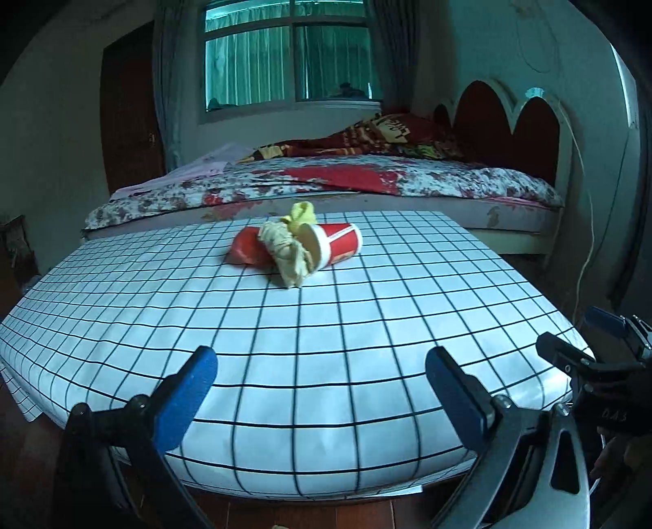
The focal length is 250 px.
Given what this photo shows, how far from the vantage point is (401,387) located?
183mm

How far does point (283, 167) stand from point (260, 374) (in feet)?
2.442

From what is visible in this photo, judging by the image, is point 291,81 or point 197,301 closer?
point 197,301

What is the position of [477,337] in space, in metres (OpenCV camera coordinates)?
(0.166, 0.062, 0.216)

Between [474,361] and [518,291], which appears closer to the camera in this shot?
[474,361]

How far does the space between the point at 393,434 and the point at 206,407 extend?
14.8cm

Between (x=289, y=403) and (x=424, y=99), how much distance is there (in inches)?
89.91

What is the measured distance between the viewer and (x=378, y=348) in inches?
8.77

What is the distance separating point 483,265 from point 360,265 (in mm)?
204

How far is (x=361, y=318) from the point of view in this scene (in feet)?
0.863

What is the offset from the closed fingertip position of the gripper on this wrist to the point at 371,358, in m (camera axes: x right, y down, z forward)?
(0.048, 0.038, 0.083)

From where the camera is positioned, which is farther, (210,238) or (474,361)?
(210,238)

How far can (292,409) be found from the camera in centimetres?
17.4

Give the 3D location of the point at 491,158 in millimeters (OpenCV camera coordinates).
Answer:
(968, -666, 1032)

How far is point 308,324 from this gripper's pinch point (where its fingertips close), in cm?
13.1

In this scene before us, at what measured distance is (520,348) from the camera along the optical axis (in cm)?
18.9

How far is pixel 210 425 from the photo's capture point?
158 millimetres

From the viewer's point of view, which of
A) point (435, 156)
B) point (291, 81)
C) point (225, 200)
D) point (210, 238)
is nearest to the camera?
point (210, 238)

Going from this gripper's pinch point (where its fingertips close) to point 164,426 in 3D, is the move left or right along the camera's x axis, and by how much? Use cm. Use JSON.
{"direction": "left", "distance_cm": 5.0}

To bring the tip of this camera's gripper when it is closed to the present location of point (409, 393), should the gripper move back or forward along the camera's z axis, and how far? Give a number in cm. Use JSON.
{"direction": "forward", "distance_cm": 4.6}

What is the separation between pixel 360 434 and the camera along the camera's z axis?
0.500 feet

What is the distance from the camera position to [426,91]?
151.1 cm

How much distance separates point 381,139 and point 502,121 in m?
0.744

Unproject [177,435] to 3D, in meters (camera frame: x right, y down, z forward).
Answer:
(-0.050, 0.057, 0.066)

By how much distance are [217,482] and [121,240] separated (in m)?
0.682

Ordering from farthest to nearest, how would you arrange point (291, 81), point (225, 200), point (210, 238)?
point (291, 81), point (225, 200), point (210, 238)

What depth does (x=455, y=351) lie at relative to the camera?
0.206 meters
